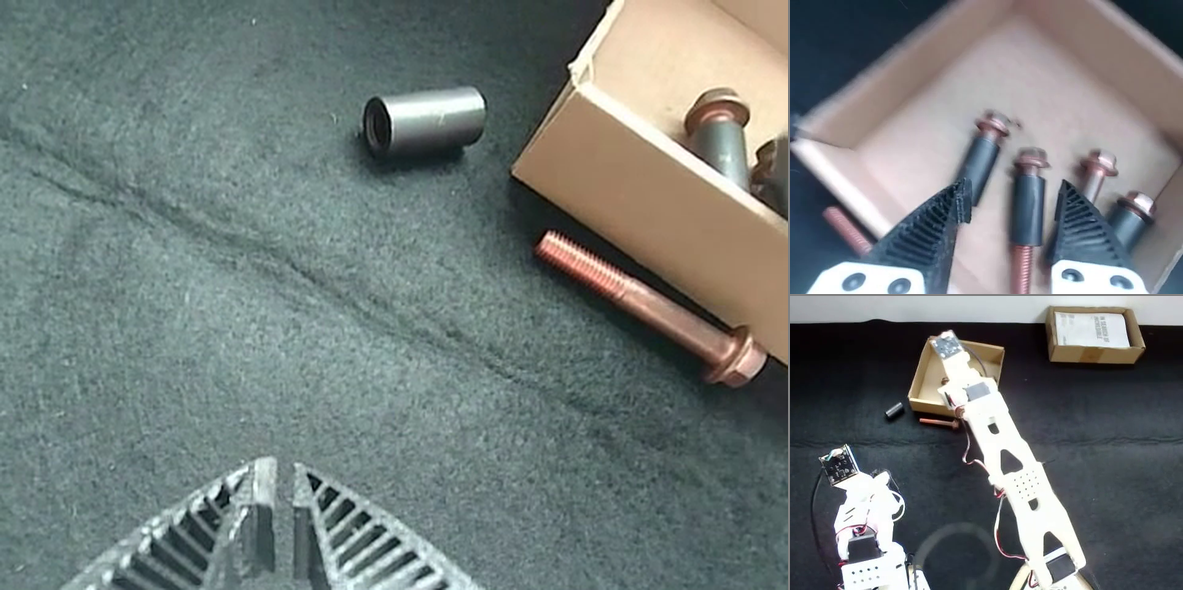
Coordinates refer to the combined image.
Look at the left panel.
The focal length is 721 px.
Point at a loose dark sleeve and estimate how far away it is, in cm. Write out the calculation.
Position in the image: (423, 121)
Edges: (361, 131), (485, 119)
Span in the image = sqrt((485 - 361)^2 + (131 - 119)^2) = 125 px
Real span ≈ 3.8 cm
Distance from the camera = focal length * real span / span in the image = 721 * 3.8 / 125 = 21.9 cm
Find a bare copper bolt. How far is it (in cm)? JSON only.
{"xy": [647, 307], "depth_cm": 22.3}
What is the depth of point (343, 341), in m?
0.202
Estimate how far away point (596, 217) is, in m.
0.230
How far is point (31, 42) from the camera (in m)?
0.211
